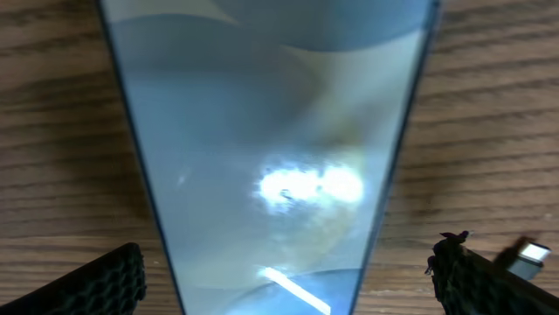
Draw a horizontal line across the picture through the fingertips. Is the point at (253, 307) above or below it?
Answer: below
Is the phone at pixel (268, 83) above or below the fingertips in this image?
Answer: above
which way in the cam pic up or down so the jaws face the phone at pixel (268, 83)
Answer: up
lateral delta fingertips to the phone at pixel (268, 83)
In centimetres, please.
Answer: left by 0.2
